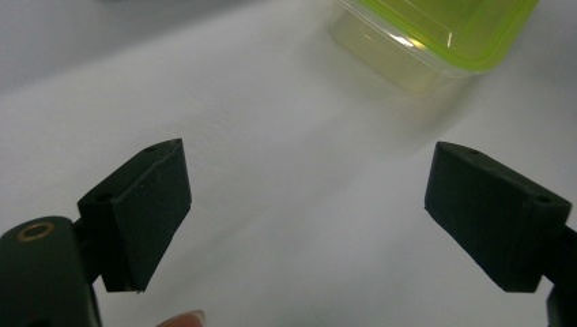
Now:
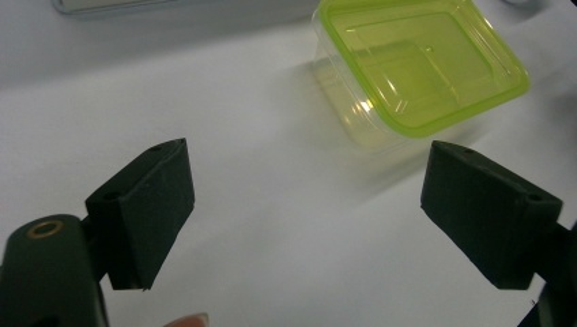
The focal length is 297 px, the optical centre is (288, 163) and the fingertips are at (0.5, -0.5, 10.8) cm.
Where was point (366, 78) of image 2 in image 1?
[403, 19]
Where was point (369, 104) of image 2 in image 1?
[420, 45]
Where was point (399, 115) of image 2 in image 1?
[456, 49]
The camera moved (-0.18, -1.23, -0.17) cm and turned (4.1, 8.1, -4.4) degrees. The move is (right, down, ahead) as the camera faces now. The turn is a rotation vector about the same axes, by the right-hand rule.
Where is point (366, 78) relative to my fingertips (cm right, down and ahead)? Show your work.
Match in image 1: (403, 19)
Lens distortion: small
Corrected for the turn = (403, 19) rotated by (-4.1, -8.1, 4.4) degrees = (363, 57)
Shift in y = 57 - 78 = -21 px
Pixels from centre = 57 - 163 = -106 px
Depth = (focal length × move down - pixels from centre × move ahead) / shift = (297 × (-1.23) - (-106) × (-0.17)) / (-21) = (-365.31 - 18.02) / (-21) = -383.33 / (-21) = 18.3 cm
Right of the camera = (x - centre x) × depth / focal length = (366 - 288) × 18.3 / 297 = 4.8 cm
Down from the camera = (y - centre y) × depth / focal length = (78 - 163) × 18.3 / 297 = -5.2 cm
Offset = (right, down, depth) - fingertips = (4.8, -5.2, 18.3) - (0.5, -0.5, 10.8) = (4.3, -4.7, 7.5) cm
Between the fingers? no
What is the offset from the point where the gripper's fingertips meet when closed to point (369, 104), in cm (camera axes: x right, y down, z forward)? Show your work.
Match in image 1: (420, 45)
Lens distortion: small
Corrected for the turn = (420, 45) rotated by (-4.1, -8.1, 4.4) degrees = (377, 82)
Shift in y = 82 - 104 = -22 px
Pixels from centre = 82 - 163 = -81 px
Depth = (focal length × move down - pixels from centre × move ahead) / shift = (297 × (-1.23) - (-81) × (-0.17)) / (-22) = (-365.31 - 13.77) / (-22) = -379.08 / (-22) = 17.2 cm
Right of the camera = (x - centre x) × depth / focal length = (369 - 288) × 17.2 / 297 = 4.7 cm
Down from the camera = (y - centre y) × depth / focal length = (104 - 163) × 17.2 / 297 = -3.4 cm
Offset = (right, down, depth) - fingertips = (4.7, -3.4, 17.2) - (0.5, -0.5, 10.8) = (4.2, -2.9, 6.4) cm
Between the fingers? no
